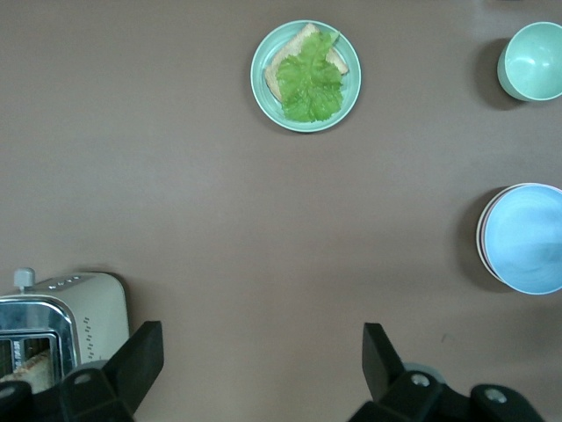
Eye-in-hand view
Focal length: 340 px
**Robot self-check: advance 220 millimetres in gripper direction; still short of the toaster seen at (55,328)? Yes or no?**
Yes.

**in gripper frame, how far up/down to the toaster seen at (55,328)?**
Down: 115 millimetres.

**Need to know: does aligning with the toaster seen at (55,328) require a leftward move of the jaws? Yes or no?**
Yes.

